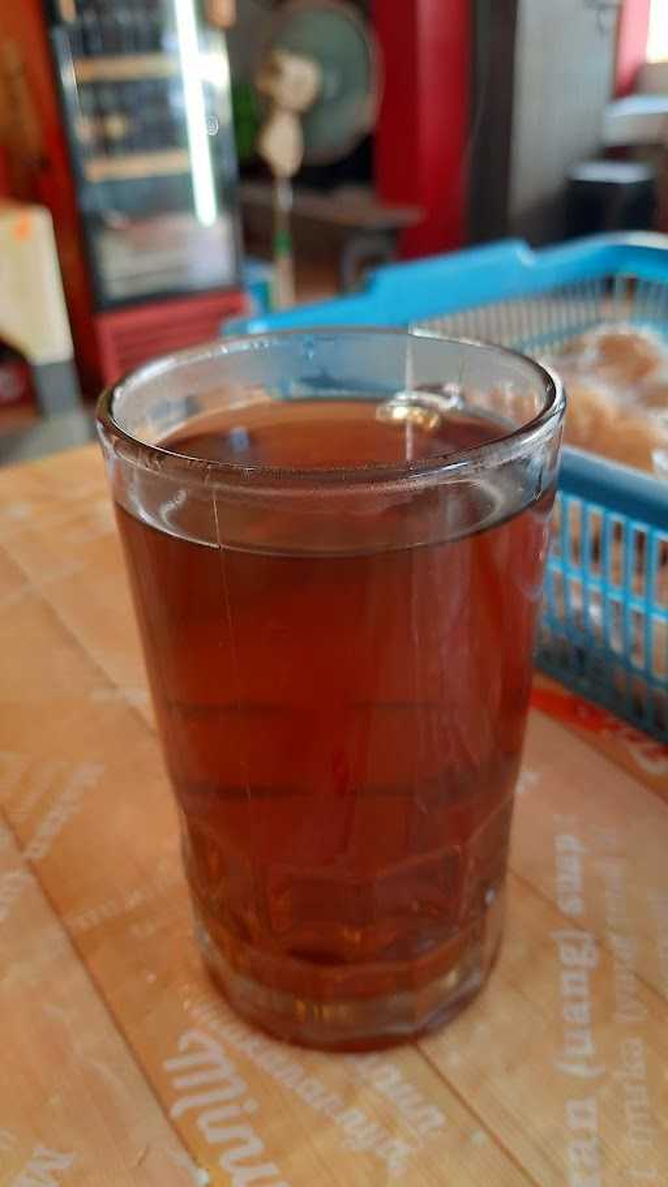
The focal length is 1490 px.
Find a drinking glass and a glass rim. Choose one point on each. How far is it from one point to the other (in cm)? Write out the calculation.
Drinking glass: pixel (338, 652), depth ≈ 26.5 cm
Glass rim: pixel (332, 474), depth ≈ 24.8 cm
Gap across the image ≈ 3.0 cm
Depth gap = 26.5 − 24.8 = 1.7 cm
Total distance = √(gap across the image² + depth gap²) = √(3.0² + 1.7²) = 3.4 cm
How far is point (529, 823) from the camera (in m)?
0.367
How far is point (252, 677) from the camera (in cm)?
27.1
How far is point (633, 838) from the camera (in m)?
0.361
